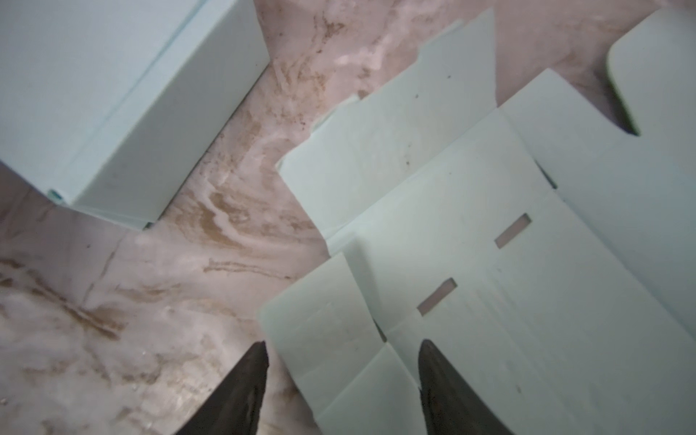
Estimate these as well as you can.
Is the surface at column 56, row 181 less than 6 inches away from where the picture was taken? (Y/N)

Y.

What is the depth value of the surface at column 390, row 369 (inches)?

Around 4.0 inches.

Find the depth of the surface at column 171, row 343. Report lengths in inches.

Around 4.3 inches.

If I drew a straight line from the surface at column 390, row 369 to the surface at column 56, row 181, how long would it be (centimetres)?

Around 13.7 centimetres.

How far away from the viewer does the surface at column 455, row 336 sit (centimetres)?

Around 10.2 centimetres.

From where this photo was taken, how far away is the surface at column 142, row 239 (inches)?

Around 4.7 inches.

